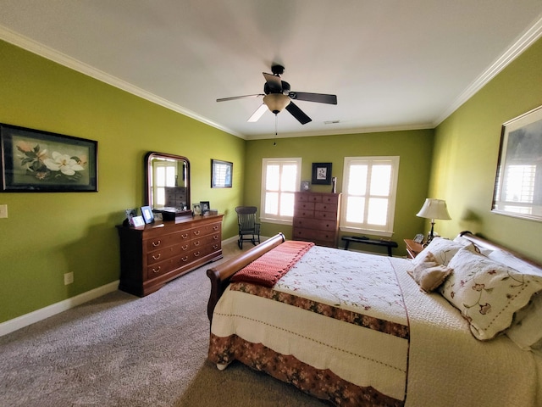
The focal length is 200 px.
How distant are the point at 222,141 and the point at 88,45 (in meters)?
2.58

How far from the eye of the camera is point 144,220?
2.74m

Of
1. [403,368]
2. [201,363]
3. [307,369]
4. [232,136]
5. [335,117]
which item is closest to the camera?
[403,368]

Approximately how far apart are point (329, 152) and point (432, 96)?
2.01 meters

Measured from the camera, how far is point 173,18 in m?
1.50

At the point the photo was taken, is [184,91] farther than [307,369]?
Yes

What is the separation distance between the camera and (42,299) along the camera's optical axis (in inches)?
80.9

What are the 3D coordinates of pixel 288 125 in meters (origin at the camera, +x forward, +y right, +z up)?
(4.09, 0.35, 1.58)

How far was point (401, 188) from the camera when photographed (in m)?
3.92

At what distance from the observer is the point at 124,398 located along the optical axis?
4.40ft

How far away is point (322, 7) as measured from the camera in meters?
1.36

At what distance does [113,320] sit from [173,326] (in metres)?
0.64

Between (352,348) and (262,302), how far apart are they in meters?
0.64

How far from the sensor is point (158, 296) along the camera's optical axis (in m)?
2.53

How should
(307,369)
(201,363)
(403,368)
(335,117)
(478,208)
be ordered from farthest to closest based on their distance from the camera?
1. (335,117)
2. (478,208)
3. (201,363)
4. (307,369)
5. (403,368)

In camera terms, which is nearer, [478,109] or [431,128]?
[478,109]

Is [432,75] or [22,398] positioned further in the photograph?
[432,75]

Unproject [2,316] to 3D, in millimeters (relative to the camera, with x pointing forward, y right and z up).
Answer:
(1829, -2443, -1027)

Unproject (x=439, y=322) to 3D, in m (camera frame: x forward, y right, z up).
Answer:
(1.17, 0.98, -0.69)

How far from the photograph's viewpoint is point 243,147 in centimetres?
513

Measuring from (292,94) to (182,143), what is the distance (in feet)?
7.44

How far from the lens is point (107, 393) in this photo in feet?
4.50

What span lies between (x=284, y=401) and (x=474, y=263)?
62.6 inches
